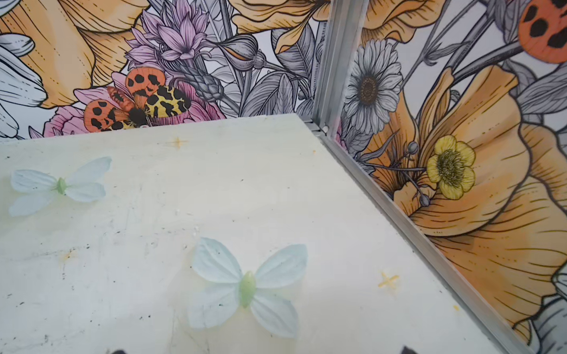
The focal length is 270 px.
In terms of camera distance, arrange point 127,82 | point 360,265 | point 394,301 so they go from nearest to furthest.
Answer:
1. point 394,301
2. point 360,265
3. point 127,82

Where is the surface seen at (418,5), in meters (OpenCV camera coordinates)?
(0.151, -0.179, 0.341)

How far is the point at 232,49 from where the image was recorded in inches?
16.31

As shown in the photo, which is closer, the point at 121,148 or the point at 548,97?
the point at 548,97

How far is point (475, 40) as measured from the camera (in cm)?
28.6

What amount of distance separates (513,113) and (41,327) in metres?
0.42

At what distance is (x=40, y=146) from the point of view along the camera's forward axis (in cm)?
33.4

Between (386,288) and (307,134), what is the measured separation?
0.825 feet

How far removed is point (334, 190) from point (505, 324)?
0.21m

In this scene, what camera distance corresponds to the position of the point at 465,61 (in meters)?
0.30

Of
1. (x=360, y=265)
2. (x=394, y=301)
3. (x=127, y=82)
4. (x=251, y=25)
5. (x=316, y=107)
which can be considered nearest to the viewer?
(x=394, y=301)

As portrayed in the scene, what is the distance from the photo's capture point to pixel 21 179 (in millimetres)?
285

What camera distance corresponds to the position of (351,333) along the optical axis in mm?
197

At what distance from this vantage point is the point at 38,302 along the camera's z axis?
0.18 m

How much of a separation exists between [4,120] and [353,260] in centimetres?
47.4

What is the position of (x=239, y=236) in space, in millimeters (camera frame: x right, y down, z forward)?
(-44, 55, 256)

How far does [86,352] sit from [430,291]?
0.27 m

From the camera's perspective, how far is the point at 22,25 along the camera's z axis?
308mm

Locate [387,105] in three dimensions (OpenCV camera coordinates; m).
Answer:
(0.143, -0.090, 0.400)

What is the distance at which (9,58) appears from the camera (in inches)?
12.47

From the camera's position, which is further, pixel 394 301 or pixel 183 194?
pixel 183 194

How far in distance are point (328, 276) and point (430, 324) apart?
85mm

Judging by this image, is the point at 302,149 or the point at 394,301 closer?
the point at 394,301
